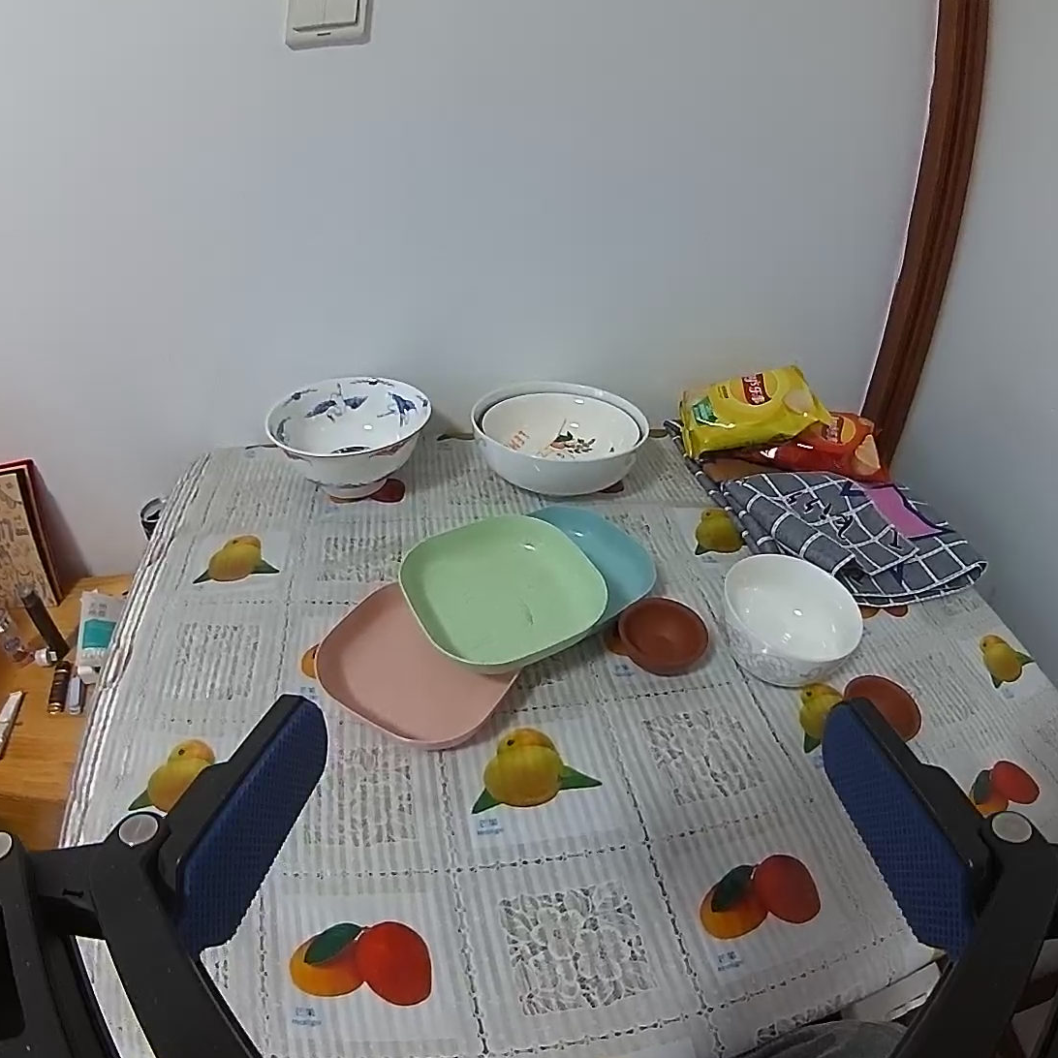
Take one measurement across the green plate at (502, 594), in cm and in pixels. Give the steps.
Real size ≈ 13.5 cm
Edges: (421, 625), (583, 556)
Size in the image = √((583 - 421)² + (625 - 556)²) = 176 px
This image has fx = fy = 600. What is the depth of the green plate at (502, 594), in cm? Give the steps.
Depth = focal length · real size / size in the image = 600 · 13.5 / 176 = 46.0 cm
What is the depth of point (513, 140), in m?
0.54
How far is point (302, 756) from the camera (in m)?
0.10
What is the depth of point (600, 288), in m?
0.67
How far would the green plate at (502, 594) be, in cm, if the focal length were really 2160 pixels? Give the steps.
Depth = focal length · real size / size in the image = 2160 · 13.5 / 176 = 165.7 cm
